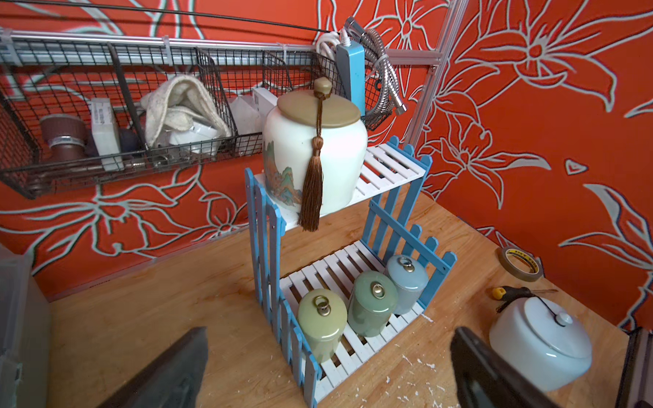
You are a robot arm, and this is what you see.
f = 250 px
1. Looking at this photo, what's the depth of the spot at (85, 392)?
36.3 cm
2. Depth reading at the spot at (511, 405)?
6.3 cm
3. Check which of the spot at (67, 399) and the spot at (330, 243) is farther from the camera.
the spot at (330, 243)
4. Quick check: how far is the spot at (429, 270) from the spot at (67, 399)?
69.4 cm
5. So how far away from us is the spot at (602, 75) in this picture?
53.8 cm
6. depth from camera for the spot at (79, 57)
31.0 cm
